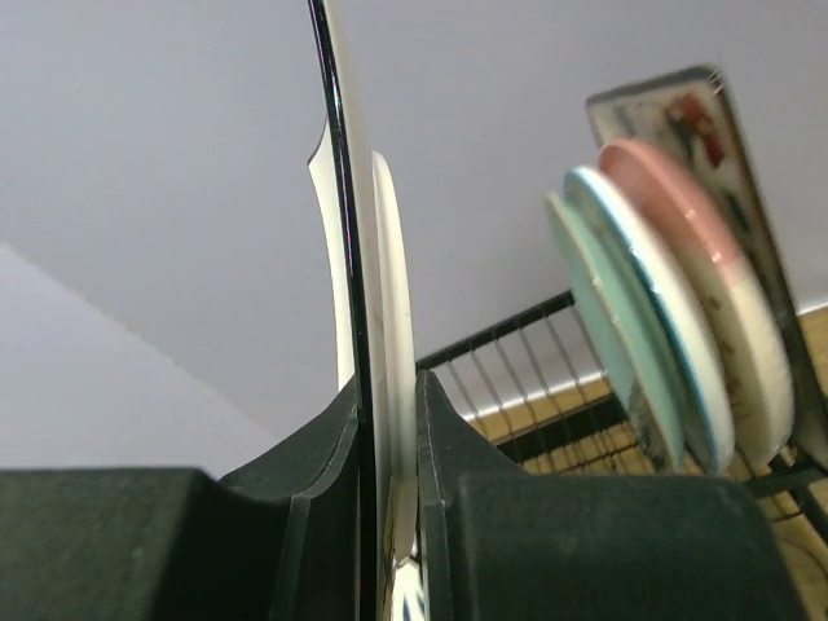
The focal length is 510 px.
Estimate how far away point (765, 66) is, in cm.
40.6
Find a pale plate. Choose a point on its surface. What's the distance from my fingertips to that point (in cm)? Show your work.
Where the fingertips would meet: pixel (395, 380), depth ≈ 14.9 cm
Pale plate: pixel (663, 190), depth ≈ 23.9 cm
Forward = object depth - fingertip depth = 23.9 - 14.9 = 9.0 cm
Right of the fingertips ≈ 12.3 cm
Down from the fingertips ≈ -7.9 cm
Distance = √(forward² + right² + down²) = √(9.0² + 12.3² + (-7.9)²) = 17.2 cm
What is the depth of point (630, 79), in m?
0.414
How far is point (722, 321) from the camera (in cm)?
22.6
